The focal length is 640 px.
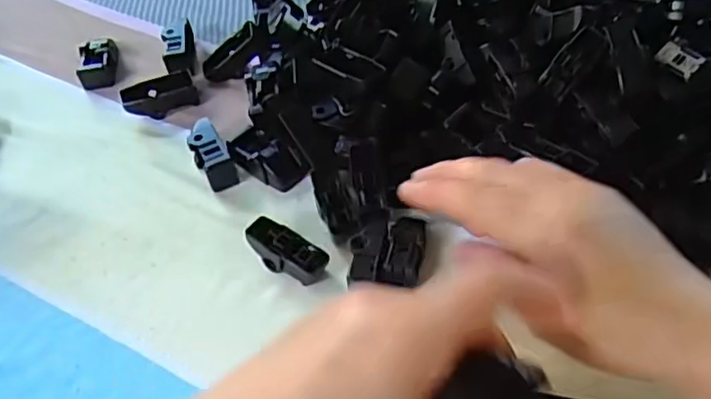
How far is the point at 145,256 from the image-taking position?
360 mm

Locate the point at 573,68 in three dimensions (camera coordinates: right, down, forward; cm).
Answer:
(11.9, -7.2, 34.9)

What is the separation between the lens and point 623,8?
14.23 inches

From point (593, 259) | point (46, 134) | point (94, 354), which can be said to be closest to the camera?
point (593, 259)

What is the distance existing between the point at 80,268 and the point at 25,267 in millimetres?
34

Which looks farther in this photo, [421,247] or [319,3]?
[319,3]

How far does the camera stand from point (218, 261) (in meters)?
0.351

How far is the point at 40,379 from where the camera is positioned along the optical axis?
12.69 inches

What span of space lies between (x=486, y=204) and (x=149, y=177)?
23.1 cm

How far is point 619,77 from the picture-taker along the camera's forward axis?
13.23 inches

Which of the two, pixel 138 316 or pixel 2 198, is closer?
pixel 138 316

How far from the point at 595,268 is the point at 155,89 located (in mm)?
328

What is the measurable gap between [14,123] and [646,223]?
0.407 metres

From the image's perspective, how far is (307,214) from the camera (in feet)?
1.207

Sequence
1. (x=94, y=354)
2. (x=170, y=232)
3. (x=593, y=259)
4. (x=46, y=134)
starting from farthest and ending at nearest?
(x=46, y=134), (x=170, y=232), (x=94, y=354), (x=593, y=259)

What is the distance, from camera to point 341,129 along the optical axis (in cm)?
39.4

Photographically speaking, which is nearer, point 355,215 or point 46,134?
point 355,215

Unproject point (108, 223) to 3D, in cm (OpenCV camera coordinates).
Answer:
(-14.6, 1.4, 37.9)

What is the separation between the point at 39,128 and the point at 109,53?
0.078 metres

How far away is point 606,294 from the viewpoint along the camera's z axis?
0.788 ft

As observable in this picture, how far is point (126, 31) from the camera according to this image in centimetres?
51.2

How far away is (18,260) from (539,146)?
29.9cm

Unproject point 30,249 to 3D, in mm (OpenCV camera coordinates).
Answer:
(-190, 29, 373)
